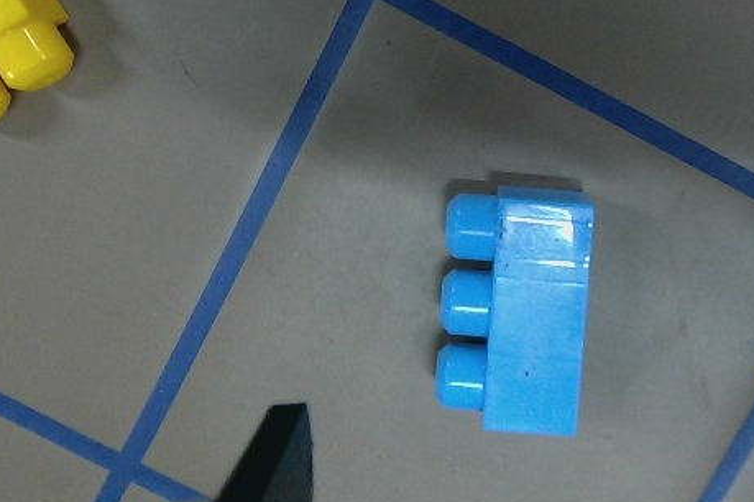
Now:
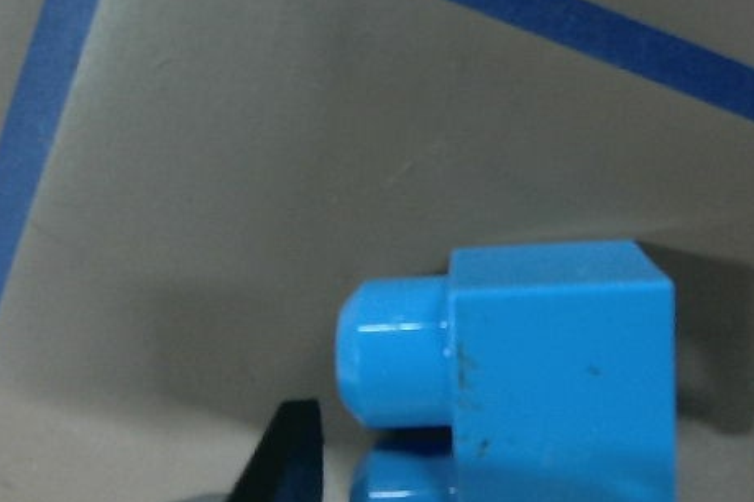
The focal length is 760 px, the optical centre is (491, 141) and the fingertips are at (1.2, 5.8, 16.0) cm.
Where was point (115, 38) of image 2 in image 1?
[355, 70]
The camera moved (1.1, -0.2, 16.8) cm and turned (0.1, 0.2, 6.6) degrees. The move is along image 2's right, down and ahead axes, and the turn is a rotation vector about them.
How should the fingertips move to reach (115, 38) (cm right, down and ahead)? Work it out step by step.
Match in image 1: (355, 70)
Lens distortion: small
Corrected for the turn = (355, 70) rotated by (-0.1, -0.2, -6.6) degrees = (345, 88)
Shift in x = 345 - 115 = 230 px
Pixels from centre = 345 - 491 = -146 px
Depth = (focal length * move right - pixels from centre * move ahead) / shift = (760 * 1.1 - (-146) * 16.8) / 230 = (836 - (-2452.8)) / 230 = 3288.8 / 230 = 14.3 cm
Right of the camera = (x - centre x) * depth / focal length = (115 - 491) * 14.3 / 760 = -7.1 cm
Down from the camera = (y - centre y) * depth / focal length = (38 - 141) * 14.3 / 760 = -1.9 cm
From the fingertips = (right, down, depth) - fingertips = (-7.1, -1.9, 14.3) - (1.2, 5.8, 16.0) = (-8.3, -7.7, -1.7) cm
If I closed now, would that point be between the fingertips? no
